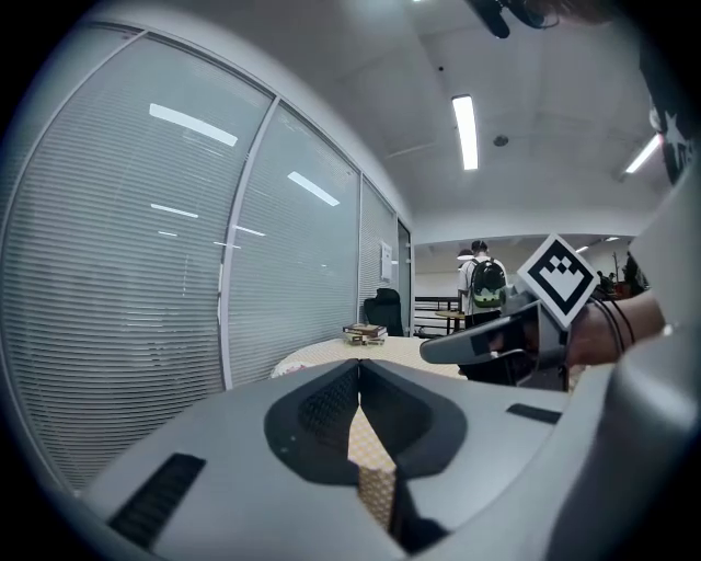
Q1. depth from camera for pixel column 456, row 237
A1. Depth: 2.87 m.

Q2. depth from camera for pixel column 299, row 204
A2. Depth: 0.99 m.

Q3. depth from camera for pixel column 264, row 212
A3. Depth: 0.80 m.

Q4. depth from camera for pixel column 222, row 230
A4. Depth: 0.62 m.

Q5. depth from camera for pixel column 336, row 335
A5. Depth: 1.28 m.

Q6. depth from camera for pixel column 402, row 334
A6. Depth: 1.71 m.

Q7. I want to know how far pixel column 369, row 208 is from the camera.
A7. I'd estimate 1.79 m.

